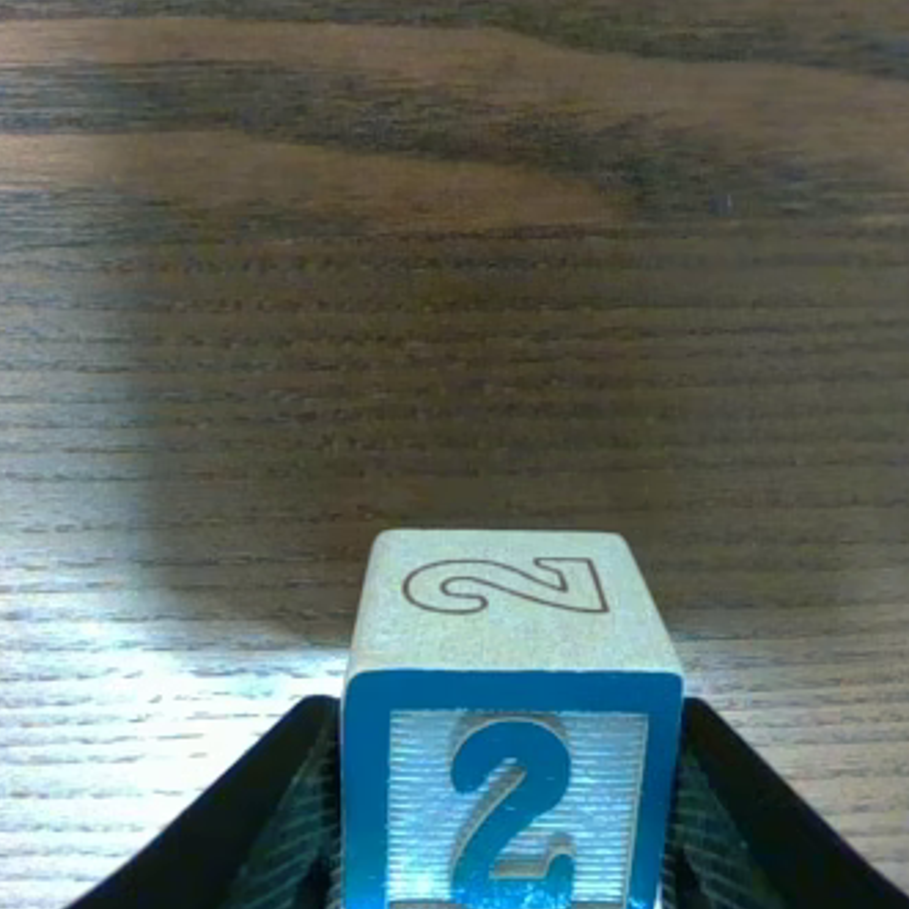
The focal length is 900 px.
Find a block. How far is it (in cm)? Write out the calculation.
Position in the image: (517, 682)
Opposite edges: (344, 725), (676, 725)
Apparent size = 676 - 344 = 332 px
Actual size ≈ 2.9 cm
Depth = focal length * actual size / apparent size = 900 * 2.9 / 332 = 7.9 cm
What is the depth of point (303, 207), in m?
0.095
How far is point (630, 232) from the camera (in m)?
0.097
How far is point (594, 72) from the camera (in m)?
0.093
